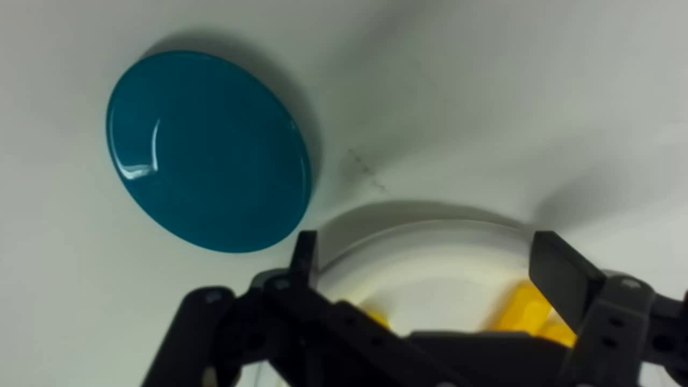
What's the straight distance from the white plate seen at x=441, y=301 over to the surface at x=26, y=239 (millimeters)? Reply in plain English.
About 245 millimetres apart.

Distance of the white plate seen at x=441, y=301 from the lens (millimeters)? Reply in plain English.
It's roughly 190 millimetres from the lens.

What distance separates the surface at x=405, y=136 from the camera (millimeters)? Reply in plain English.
The depth is 162 millimetres.

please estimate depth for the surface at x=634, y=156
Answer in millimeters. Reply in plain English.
The depth is 146 millimetres.

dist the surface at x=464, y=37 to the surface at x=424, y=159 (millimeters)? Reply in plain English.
Roughly 49 millimetres in a straight line.

